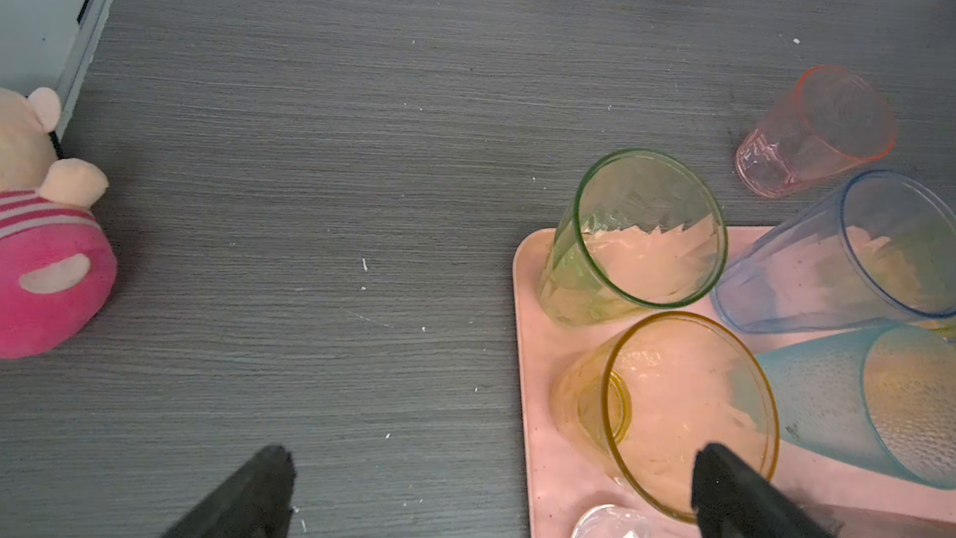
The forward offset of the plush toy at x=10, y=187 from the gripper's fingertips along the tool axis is 18.7cm.
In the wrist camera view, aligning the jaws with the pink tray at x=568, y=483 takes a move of 6.0cm right and 19.3cm down.
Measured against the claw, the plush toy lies left.
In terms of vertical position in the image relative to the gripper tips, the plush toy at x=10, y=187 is further up.
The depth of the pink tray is 29.6cm.
